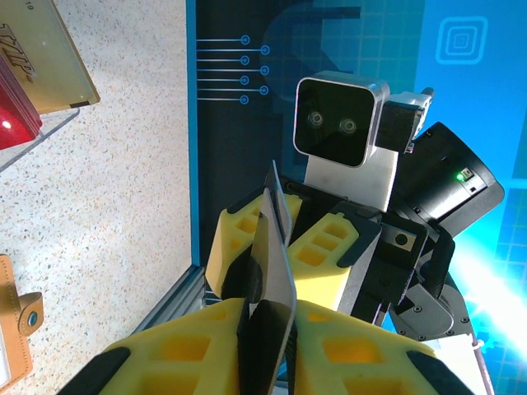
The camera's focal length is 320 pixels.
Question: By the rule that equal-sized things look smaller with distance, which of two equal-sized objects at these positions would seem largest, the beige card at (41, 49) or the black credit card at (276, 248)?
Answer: the black credit card

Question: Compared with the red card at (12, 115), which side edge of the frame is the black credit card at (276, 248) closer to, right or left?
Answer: right

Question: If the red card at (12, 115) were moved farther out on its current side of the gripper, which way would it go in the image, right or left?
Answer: left

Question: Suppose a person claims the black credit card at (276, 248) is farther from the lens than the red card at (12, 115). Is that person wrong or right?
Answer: wrong

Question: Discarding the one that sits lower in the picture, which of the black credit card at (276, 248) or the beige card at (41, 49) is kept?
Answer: the beige card

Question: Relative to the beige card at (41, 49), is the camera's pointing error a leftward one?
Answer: no

